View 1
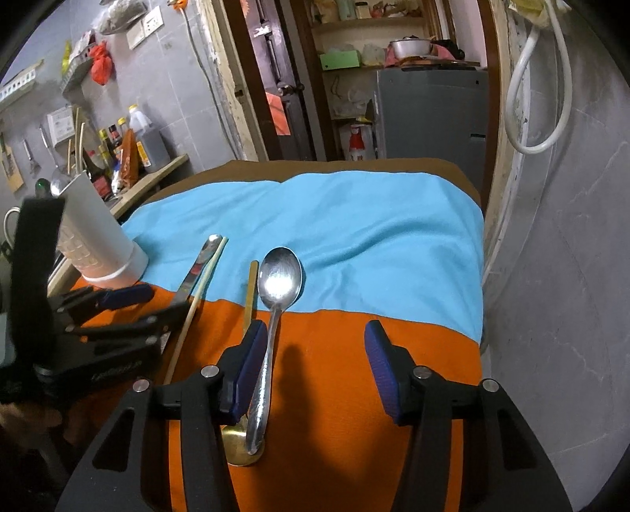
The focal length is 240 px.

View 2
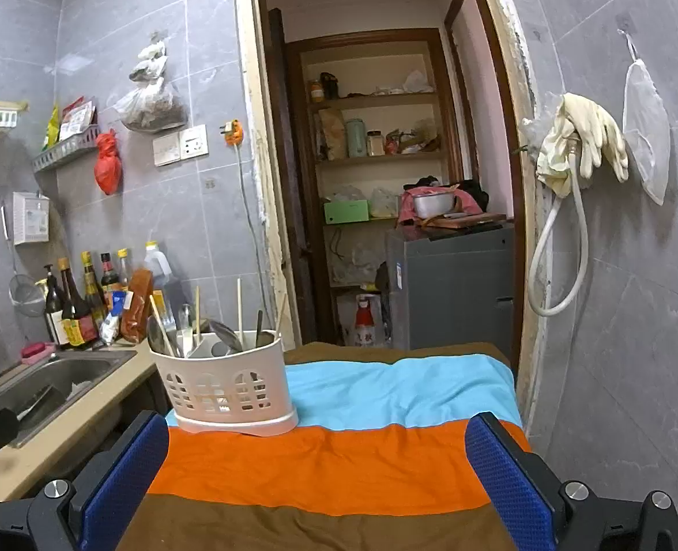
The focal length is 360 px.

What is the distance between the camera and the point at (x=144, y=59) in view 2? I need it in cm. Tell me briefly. I'd say 74.3 cm.
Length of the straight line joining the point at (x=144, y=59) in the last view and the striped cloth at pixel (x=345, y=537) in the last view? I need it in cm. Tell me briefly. Looks like 111.7 cm.
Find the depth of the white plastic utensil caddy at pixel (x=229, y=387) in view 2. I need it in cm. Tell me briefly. The depth is 40.5 cm.
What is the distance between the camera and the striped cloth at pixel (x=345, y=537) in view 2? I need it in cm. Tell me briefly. The depth is 25.7 cm.
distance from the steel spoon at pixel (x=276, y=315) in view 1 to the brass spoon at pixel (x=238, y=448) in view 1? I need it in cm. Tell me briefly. approx 9.0 cm
